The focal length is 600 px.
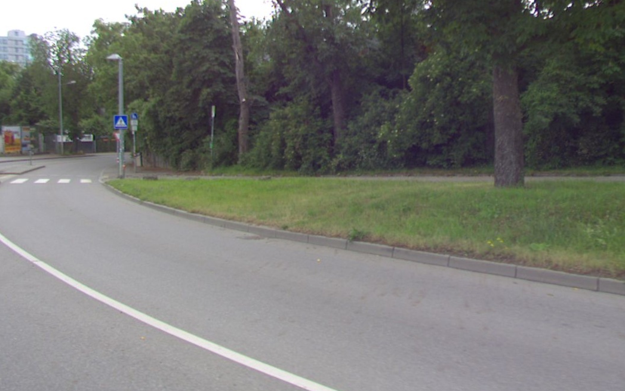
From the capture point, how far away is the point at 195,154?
35733mm

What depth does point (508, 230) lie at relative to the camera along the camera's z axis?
877 cm

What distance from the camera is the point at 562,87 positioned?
19671 millimetres

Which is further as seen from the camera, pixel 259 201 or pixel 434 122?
pixel 434 122

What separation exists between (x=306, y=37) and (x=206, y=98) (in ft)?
24.2

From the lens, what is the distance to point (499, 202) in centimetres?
977

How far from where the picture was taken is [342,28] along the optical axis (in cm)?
2557

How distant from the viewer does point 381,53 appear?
28.3 metres

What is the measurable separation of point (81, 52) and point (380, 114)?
2189 inches

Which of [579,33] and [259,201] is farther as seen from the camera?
[259,201]

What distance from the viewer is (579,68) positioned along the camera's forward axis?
19.8 meters

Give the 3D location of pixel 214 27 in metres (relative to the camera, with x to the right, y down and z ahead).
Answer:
(-5.08, -8.47, 30.56)

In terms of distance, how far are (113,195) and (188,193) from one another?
456 cm

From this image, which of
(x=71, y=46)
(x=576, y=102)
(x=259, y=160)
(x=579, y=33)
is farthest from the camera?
(x=71, y=46)

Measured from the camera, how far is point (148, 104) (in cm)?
4102

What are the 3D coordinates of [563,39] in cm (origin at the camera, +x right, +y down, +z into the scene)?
(485, -292, 1104)

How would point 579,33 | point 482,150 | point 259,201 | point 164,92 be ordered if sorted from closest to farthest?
1. point 579,33
2. point 259,201
3. point 482,150
4. point 164,92

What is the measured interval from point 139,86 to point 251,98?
12.7 meters

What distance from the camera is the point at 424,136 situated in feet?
74.9

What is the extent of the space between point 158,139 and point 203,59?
31.0 feet

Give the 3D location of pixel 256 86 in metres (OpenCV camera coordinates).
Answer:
(-3.14, -5.96, 33.30)

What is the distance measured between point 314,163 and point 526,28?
15623mm

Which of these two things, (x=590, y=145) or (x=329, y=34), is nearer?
(x=590, y=145)
